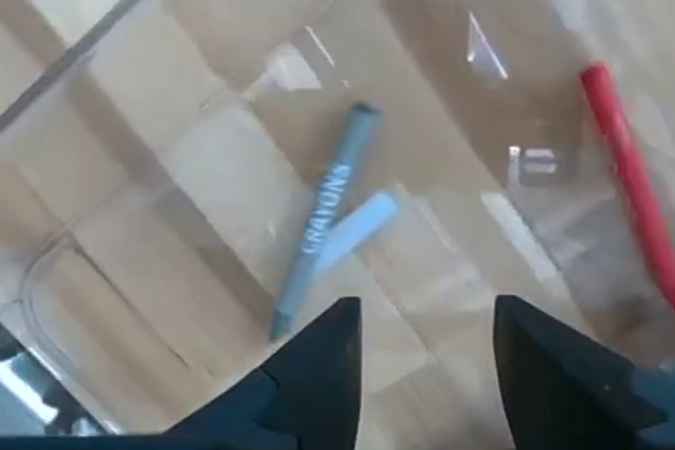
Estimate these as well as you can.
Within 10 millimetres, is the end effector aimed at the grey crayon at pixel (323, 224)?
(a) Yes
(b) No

(b) No

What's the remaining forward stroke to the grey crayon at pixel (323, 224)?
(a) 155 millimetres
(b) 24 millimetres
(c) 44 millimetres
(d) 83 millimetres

(d) 83 millimetres

